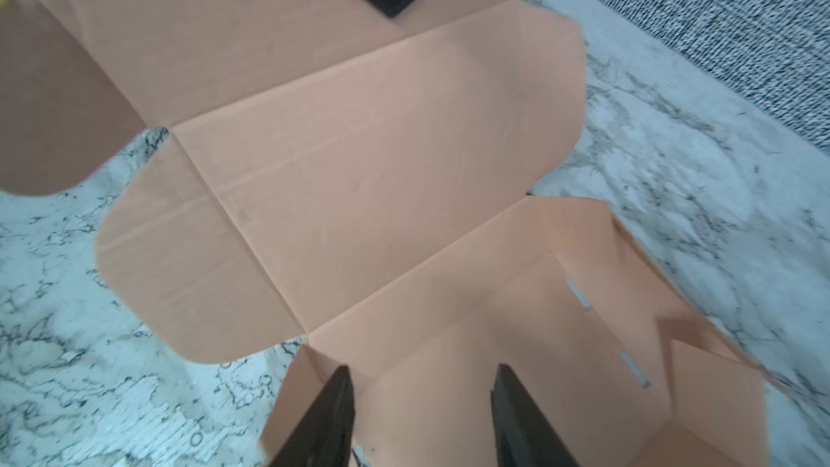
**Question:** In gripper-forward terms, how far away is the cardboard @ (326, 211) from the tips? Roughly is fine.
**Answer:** 0.05 m.

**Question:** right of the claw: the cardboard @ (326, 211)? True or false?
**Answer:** False.

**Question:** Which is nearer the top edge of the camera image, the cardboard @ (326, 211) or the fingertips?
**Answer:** The cardboard @ (326, 211).

